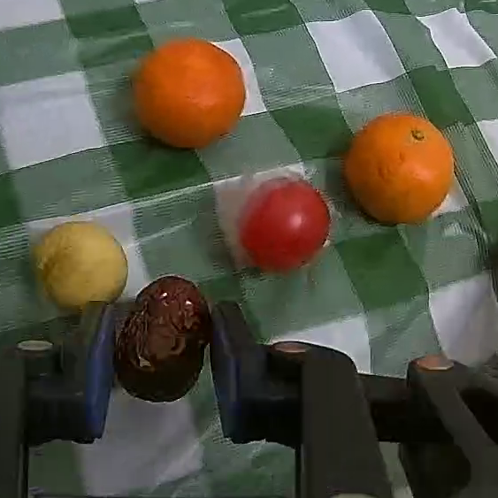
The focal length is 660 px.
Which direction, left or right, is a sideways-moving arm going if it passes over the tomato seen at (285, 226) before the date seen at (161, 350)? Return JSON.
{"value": "left"}

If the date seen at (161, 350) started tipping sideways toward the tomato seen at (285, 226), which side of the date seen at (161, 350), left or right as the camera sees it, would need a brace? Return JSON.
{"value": "right"}

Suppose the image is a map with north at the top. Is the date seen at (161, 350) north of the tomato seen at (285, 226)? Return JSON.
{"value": "no"}

